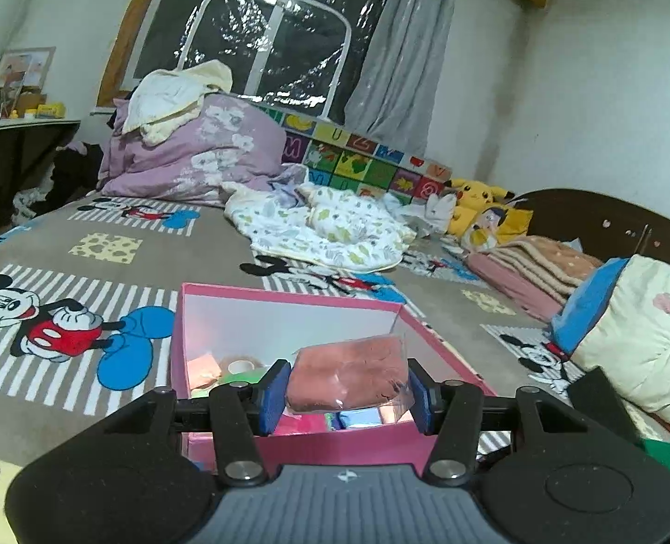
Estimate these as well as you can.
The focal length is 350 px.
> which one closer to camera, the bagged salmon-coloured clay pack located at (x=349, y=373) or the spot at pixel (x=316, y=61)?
bagged salmon-coloured clay pack located at (x=349, y=373)
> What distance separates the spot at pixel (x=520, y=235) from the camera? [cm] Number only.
152.1
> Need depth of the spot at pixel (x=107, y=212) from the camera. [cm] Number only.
77.6
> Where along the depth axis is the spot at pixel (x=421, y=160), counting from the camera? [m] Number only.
1.869
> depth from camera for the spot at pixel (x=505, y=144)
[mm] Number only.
1921
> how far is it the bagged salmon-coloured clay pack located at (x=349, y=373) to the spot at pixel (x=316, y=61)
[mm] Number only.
1792
